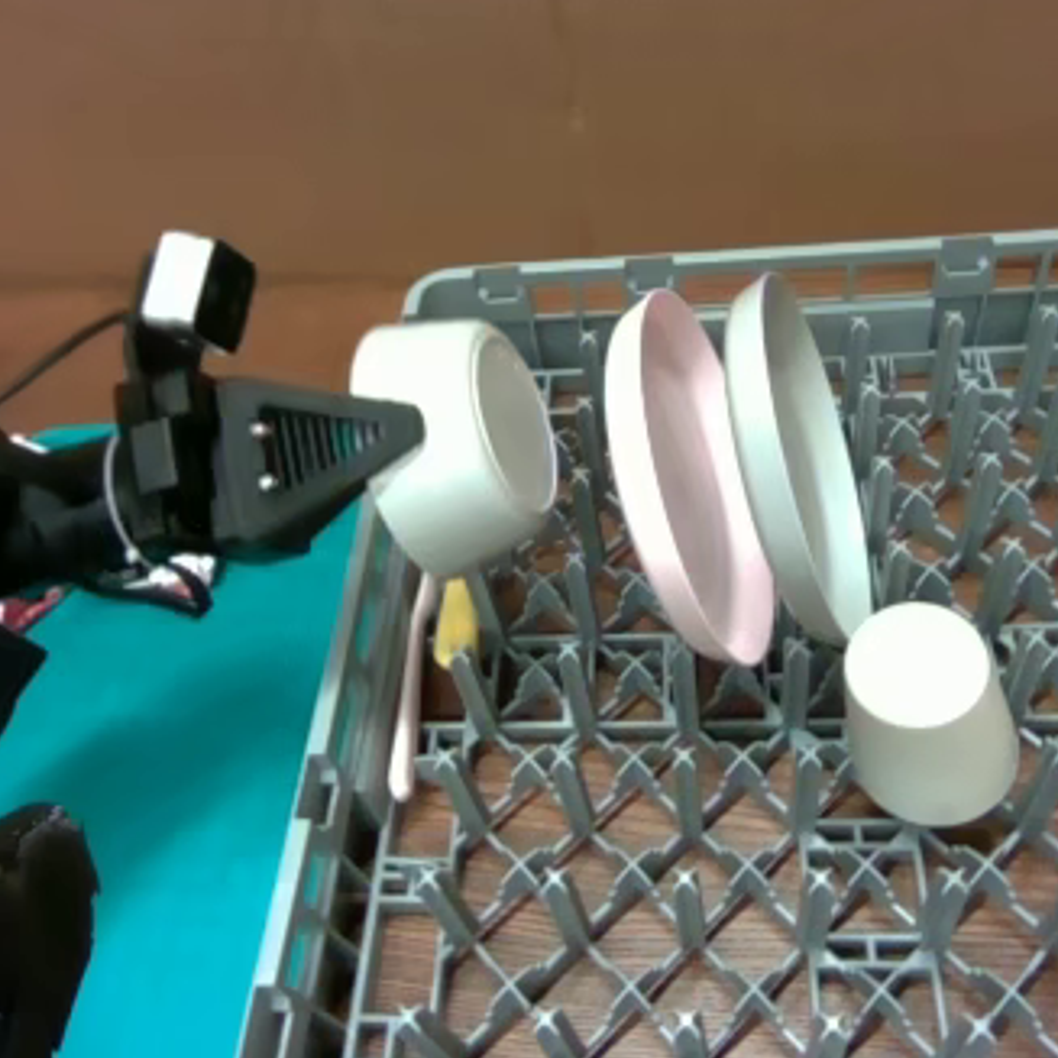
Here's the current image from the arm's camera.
Before I do anything, I need to know how wide the small white cup at (930,719) is. Report lengths in cm. 6.2cm
depth check: the thin white utensil handle vs the small white cup at (930,719), which is farther the thin white utensil handle
Measure how far the small white cup at (930,719) and the thin white utensil handle at (412,694) are from each other. Report lengths in cm. 25.6cm
